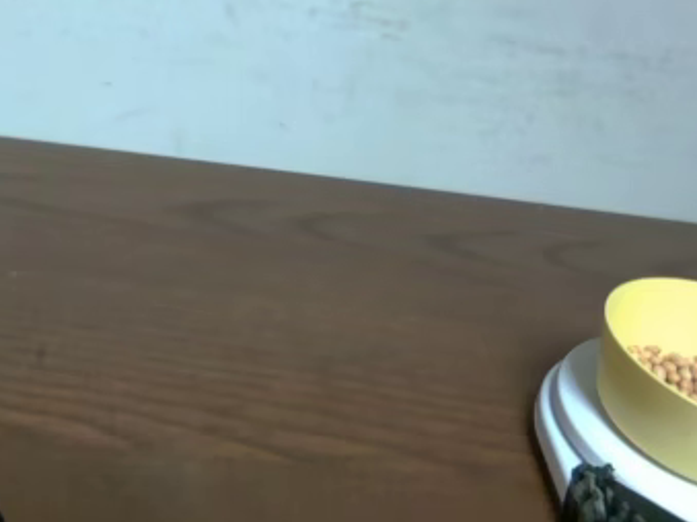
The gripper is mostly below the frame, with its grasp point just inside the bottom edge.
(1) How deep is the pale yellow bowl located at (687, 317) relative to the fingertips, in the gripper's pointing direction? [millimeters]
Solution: 240 millimeters
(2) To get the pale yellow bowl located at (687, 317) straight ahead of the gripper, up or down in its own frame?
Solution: down
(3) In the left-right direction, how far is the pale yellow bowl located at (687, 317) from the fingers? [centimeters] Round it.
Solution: 21 centimeters right
